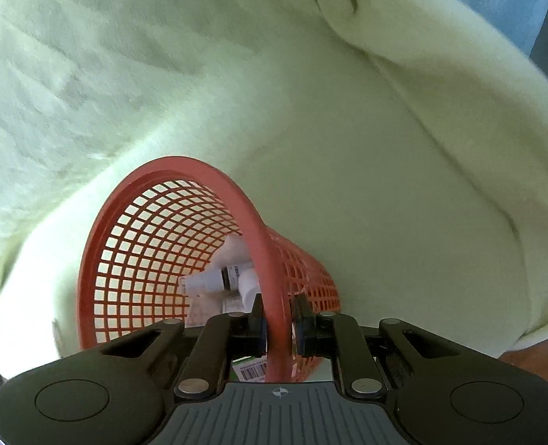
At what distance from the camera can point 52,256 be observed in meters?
0.44

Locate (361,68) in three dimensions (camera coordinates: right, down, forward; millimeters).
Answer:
(111, -195, 320)

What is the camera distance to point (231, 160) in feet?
1.21

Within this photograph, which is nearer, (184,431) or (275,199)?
(184,431)

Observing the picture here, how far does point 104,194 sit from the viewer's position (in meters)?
0.42

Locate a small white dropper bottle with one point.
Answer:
(218,279)

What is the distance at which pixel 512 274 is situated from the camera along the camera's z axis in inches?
10.20

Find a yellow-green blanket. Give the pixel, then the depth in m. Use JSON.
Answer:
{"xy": [359, 155], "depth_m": 0.329}

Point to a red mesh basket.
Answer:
(186, 178)

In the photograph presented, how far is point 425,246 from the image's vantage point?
0.29 m

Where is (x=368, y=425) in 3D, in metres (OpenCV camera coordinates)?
(0.017, 0.037, 0.041)

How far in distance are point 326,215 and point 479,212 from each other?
0.19 meters

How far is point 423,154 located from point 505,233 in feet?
0.47

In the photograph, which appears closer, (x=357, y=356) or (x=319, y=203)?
(x=357, y=356)

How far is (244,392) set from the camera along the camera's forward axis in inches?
2.12

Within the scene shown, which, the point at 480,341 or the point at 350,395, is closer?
the point at 350,395

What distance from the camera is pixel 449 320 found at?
271 mm

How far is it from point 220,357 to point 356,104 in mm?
337

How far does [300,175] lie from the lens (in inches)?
13.59

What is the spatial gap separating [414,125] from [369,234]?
14.7 centimetres
